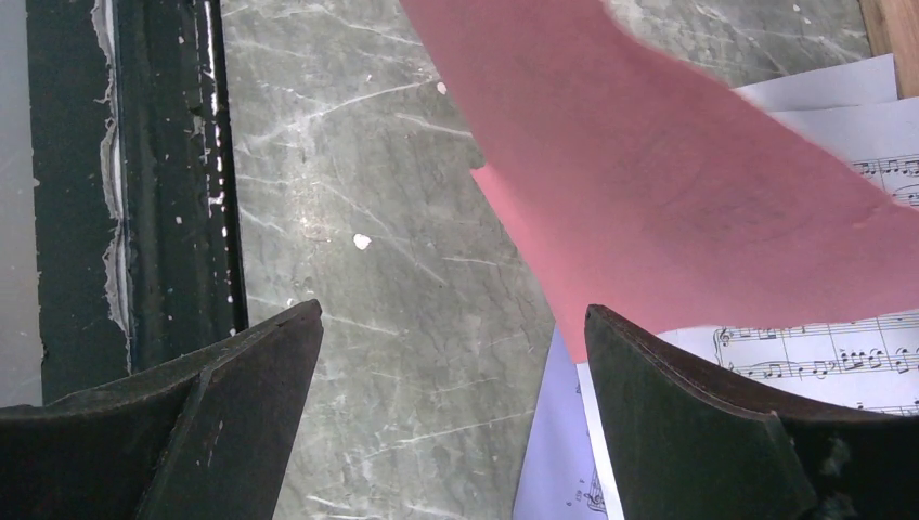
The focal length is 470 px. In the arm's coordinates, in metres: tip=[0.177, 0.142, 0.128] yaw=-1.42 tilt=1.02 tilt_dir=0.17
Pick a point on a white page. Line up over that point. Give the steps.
White page: pixel (856, 83)
Going straight down, the gripper lands at: (465, 321)
Error right in the image: about 0.226 m
Error up in the image: about 0.136 m
Image right, in the arm's axes = (cos(yaw), sin(yaw)) = (cos(-1.42), sin(-1.42)) = (0.150, -0.989)
Image up, in the arm's axes = (-sin(yaw), cos(yaw)) = (0.989, 0.150)
Move = error right * image right + error up * image up = 0.226 * (0.150, -0.989) + 0.136 * (0.989, 0.150) = (0.168, -0.203) m
Goal = tip + move = (0.177, 0.142) + (0.168, -0.203) = (0.345, -0.061) m
Distance to move = sqrt(0.168^2 + (-0.203)^2) = 0.264 m
Already lined up (within 0.02 m)? 0.264 >= 0.02, so no
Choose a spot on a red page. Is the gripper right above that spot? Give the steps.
Red page: pixel (684, 217)
Going straight down, the gripper lands at: (465, 321)
Error right in the image: about 0.124 m
Error up in the image: about 0.059 m
Image right, in the arm's axes = (cos(yaw), sin(yaw)) = (cos(-1.42), sin(-1.42)) = (0.150, -0.989)
Image up, in the arm's axes = (-sin(yaw), cos(yaw)) = (0.989, 0.150)
Move = error right * image right + error up * image up = 0.124 * (0.150, -0.989) + 0.059 * (0.989, 0.150) = (0.077, -0.114) m
Goal = tip + move = (0.177, 0.142) + (0.077, -0.114) = (0.254, 0.028) m
Distance to move = sqrt(0.077^2 + (-0.114)^2) = 0.138 m
Lined up (within 0.02 m)? 0.138 >= 0.02, so no
